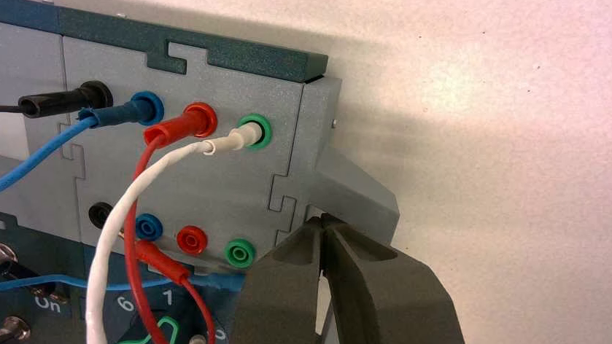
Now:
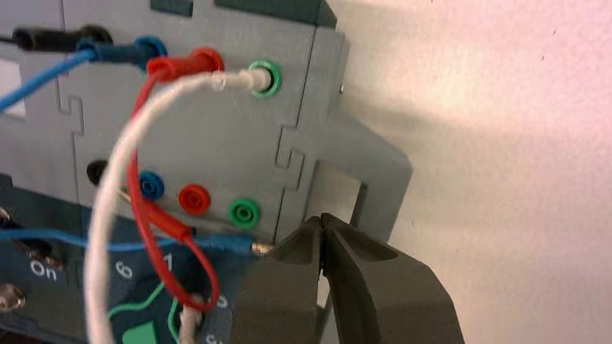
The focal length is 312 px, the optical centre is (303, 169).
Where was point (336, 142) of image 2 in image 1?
[325, 189]
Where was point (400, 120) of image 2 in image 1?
[391, 150]
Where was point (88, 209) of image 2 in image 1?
[90, 247]
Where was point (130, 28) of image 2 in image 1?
[128, 84]
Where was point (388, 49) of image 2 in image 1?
[378, 83]
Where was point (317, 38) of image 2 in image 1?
[305, 93]
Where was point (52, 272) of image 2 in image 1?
[56, 305]
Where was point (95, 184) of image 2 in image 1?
[97, 226]
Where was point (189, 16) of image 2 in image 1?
[183, 74]
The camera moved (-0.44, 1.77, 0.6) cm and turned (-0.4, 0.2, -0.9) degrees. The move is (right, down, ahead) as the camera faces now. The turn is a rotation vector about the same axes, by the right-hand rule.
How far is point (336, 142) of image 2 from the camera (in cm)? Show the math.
Match in image 1: (325, 189)
Lens distortion: small
Without the rotation = (325, 189) rotated by (0.4, -0.2, 0.9) degrees = (324, 187)
Disparity in y = 187 − 142 = 45 px
Pixels from centre = 187 − 169 = 18 px
Depth = (focal length × move down − pixels from centre × move ahead) / disparity = (312 × 1.77 − 18 × 0.6) / 45 = (552.24 − 10.8) / 45 = 541.44 / 45 = 12.0 cm
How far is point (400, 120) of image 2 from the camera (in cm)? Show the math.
Match in image 1: (391, 150)
Lens distortion: small
Without the rotation = (391, 150) rotated by (0.4, -0.2, 0.9) degrees = (390, 149)
Disparity in y = 149 − 120 = 29 px
Pixels from centre = 149 − 169 = -20 px
Depth = (focal length × move down − pixels from centre × move ahead) / disparity = (312 × 1.77 − (-20) × 0.6) / 29 = (552.24 − (-12)) / 29 = 564.24 / 29 = 19.5 cm
